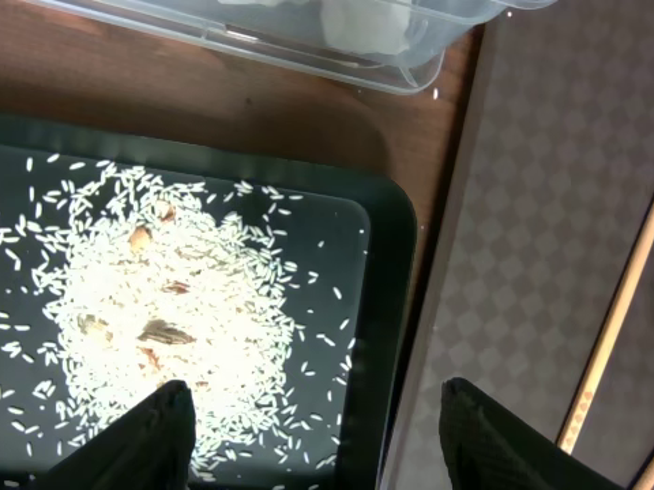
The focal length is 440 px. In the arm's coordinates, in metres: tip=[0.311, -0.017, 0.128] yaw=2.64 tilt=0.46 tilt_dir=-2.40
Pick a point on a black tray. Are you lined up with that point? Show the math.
Black tray: pixel (353, 202)
Going straight down, the gripper lands at: (269, 304)
Error right in the image ≈ 0.044 m
Error up in the image ≈ 0.054 m
Image right, in the arm's axes = (cos(yaw), sin(yaw)) = (cos(2.64), sin(2.64)) = (-0.877, 0.481)
Image up, in the arm's axes = (-sin(yaw), cos(yaw)) = (-0.481, -0.877)
Move = error right * image right + error up * image up = 0.044 * (-0.877, 0.481) + 0.054 * (-0.481, -0.877) = (-0.065, -0.026) m
Goal = tip + move = (0.311, -0.017) + (-0.065, -0.026) = (0.246, -0.043) m
Distance to move = sqrt((-0.065)^2 + (-0.026)^2) = 0.070 m
Lined up (within 0.02 m)? 0.070 >= 0.02, so no
